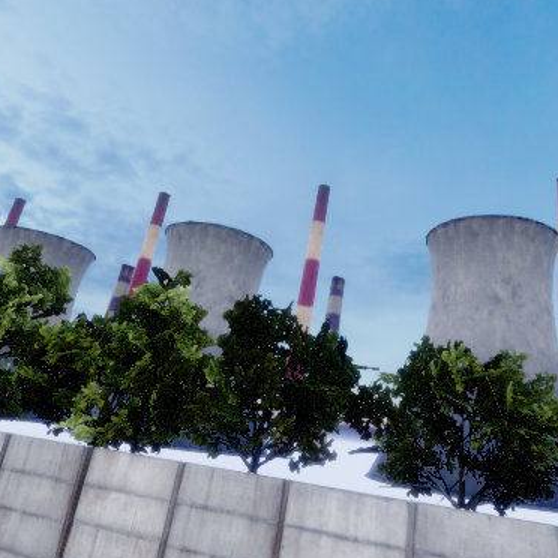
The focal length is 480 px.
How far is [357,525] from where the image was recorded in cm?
1082

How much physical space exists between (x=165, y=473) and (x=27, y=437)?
16.1 ft

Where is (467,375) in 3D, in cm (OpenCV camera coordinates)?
(602, 307, 1462)

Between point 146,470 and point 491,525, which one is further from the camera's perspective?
point 146,470

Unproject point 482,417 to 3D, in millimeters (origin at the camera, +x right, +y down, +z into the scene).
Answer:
(6625, 4482, 14910)

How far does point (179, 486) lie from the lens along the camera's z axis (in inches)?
514

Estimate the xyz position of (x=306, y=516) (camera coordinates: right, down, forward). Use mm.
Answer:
(749, 5475, 11386)

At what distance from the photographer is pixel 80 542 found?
1377cm

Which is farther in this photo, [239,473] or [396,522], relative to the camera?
[239,473]

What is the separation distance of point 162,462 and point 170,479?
494 millimetres

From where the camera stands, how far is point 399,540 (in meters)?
10.4

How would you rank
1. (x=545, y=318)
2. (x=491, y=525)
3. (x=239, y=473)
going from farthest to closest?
(x=545, y=318) > (x=239, y=473) > (x=491, y=525)

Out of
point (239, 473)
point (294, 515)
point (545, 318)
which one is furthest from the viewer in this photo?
point (545, 318)

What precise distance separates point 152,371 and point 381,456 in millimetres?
65128

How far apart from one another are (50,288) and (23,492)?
11.4 m

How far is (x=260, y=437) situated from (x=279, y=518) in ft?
14.8

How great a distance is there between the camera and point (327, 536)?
435 inches

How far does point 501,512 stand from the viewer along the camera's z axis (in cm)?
1424

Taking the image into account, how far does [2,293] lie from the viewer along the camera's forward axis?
2227cm

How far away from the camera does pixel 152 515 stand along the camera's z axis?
13.1 metres

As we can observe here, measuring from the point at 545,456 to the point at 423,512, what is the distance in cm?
604

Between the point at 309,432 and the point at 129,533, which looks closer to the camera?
the point at 129,533

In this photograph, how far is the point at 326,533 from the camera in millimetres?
11077
